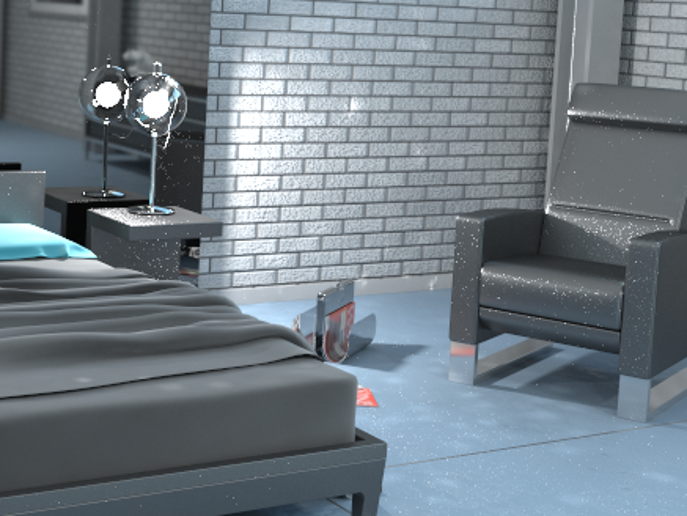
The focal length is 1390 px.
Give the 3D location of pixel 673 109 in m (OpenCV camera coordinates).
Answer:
(1.26, -0.57, 5.43)

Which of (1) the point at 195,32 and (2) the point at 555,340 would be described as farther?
(1) the point at 195,32

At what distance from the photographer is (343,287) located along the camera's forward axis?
18.2 ft

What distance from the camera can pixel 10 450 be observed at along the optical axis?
309 cm

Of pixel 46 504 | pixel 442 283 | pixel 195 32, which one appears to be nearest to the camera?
pixel 46 504

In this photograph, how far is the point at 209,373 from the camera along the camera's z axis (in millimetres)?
3546

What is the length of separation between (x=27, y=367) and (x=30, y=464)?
1.16ft

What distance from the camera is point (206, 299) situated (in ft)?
13.4

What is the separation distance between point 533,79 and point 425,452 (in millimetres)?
3090

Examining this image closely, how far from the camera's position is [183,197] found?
585 centimetres

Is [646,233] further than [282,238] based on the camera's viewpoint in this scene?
No

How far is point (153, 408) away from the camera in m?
3.30

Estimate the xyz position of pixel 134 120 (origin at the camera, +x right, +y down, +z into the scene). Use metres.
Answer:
(-0.82, -0.53, 5.38)

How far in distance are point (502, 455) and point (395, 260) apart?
7.84ft

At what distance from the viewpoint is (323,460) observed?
11.6ft

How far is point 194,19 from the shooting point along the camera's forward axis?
225 inches

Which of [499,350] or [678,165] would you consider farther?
[499,350]

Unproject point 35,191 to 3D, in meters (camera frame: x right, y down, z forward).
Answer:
(-1.19, -0.25, 5.32)

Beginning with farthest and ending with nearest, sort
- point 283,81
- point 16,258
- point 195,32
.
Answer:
point 283,81
point 195,32
point 16,258

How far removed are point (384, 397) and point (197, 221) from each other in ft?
3.36

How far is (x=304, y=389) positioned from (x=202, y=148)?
2513 millimetres

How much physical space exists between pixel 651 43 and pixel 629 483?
10.4ft

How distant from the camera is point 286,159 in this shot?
6.29m
